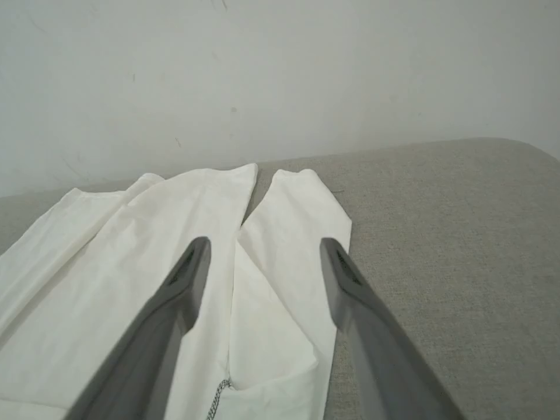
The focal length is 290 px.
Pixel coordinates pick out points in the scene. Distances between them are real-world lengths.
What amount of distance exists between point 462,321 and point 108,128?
62.0cm

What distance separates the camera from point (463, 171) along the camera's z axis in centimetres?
36.0

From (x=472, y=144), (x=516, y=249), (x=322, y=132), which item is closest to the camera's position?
(x=516, y=249)

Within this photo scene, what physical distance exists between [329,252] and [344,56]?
0.44 metres

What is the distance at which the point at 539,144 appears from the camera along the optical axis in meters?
0.54

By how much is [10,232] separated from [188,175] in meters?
0.27

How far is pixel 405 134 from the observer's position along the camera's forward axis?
1.765 ft

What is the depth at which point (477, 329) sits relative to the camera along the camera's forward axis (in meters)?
0.21

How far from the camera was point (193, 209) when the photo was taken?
1.169 feet

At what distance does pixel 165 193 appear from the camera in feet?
1.25

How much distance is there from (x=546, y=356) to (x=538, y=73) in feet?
1.55

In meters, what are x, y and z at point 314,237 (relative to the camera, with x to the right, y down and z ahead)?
(0.034, 0.028, 0.292)

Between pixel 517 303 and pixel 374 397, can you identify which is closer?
pixel 374 397

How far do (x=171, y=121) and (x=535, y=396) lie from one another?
57.8 centimetres

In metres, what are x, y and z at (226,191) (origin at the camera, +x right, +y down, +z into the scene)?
(-0.072, -0.024, 0.378)

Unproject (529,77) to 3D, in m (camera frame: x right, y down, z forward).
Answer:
(0.400, -0.213, 0.465)

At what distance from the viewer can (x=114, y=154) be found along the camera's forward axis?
1.913 feet

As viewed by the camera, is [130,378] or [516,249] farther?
[516,249]

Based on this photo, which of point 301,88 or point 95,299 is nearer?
point 95,299

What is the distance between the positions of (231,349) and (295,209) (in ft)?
0.53

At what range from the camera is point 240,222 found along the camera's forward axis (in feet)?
1.03

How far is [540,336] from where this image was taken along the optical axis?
0.669 feet

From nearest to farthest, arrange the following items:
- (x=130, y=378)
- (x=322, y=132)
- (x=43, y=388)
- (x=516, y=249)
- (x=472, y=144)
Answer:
(x=130, y=378) < (x=43, y=388) < (x=516, y=249) < (x=472, y=144) < (x=322, y=132)
